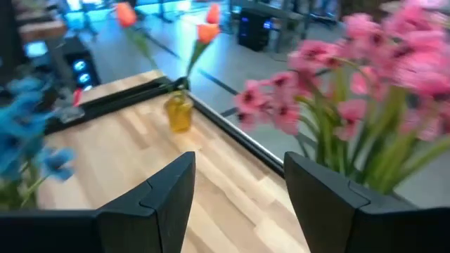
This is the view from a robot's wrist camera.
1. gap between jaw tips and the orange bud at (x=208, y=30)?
Approximately 368 millimetres.
